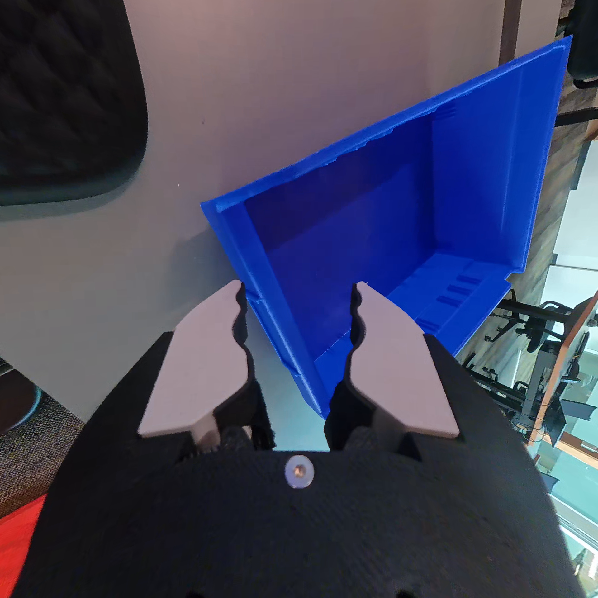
| est. distance pixel [580, 217] to pixel [571, 146] (mm) | 1060 |
| depth to the empty blue bin seen at [485, 181] (mm) | 272 |
| depth at pixel [571, 146] (mm) | 2865 |
| far object pixel [78, 411] vs pixel [21, 290] | pixel [78, 411] |
